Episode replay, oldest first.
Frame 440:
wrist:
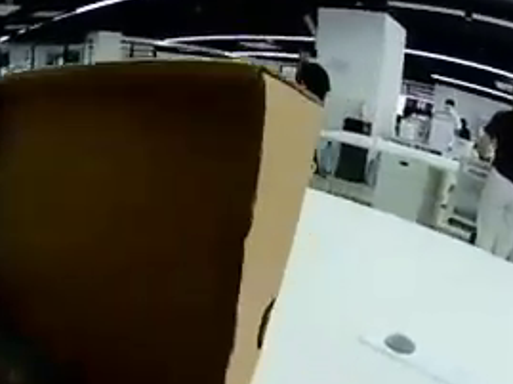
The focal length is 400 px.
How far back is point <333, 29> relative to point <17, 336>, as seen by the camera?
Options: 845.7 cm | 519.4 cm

519.4 cm

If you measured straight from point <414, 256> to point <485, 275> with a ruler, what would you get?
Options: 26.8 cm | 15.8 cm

15.8 cm

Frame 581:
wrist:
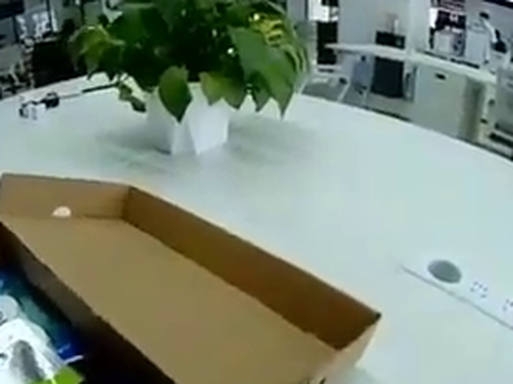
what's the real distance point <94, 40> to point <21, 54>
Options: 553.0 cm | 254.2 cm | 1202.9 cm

553.0 cm

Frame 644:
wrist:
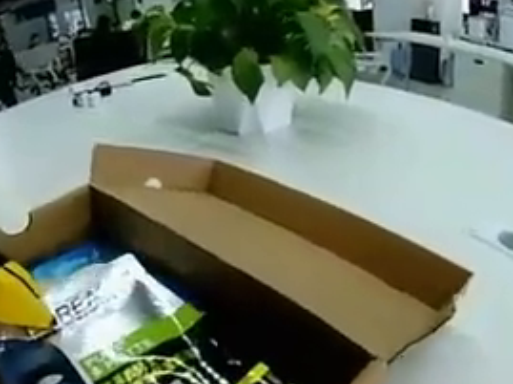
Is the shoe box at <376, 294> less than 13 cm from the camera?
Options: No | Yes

No

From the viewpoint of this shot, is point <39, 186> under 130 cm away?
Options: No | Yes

Yes

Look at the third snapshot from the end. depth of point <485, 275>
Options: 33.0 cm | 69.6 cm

69.6 cm

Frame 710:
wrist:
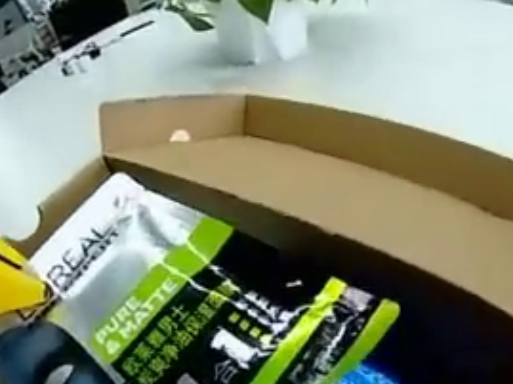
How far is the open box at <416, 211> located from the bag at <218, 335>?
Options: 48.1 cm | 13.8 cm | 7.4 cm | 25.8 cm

13.8 cm

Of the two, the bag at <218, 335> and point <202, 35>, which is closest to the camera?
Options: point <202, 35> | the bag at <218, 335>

the bag at <218, 335>

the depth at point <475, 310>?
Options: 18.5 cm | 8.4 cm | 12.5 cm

12.5 cm

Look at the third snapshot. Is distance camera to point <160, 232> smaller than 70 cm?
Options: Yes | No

Yes

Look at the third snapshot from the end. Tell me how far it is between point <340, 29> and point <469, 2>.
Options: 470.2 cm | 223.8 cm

223.8 cm

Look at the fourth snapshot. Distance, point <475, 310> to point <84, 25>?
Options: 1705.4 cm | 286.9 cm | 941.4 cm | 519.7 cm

286.9 cm

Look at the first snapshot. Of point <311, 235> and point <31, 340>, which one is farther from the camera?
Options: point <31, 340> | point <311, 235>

point <311, 235>

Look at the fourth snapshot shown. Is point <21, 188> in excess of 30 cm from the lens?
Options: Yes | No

Yes

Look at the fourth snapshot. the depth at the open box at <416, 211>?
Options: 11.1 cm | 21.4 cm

21.4 cm

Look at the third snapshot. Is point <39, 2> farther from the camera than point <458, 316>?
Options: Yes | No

Yes

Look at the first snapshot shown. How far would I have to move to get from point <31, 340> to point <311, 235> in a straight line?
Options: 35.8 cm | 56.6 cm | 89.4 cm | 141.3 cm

56.6 cm

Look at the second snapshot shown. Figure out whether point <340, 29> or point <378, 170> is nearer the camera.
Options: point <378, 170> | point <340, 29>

point <378, 170>

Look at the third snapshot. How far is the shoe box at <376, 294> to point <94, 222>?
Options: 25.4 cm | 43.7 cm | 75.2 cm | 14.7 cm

25.4 cm

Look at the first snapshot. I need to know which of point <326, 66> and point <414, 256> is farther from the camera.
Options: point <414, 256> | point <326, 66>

point <326, 66>

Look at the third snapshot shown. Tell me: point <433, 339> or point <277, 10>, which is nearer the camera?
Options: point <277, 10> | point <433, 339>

point <433, 339>

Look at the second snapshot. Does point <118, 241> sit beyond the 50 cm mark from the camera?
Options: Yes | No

No

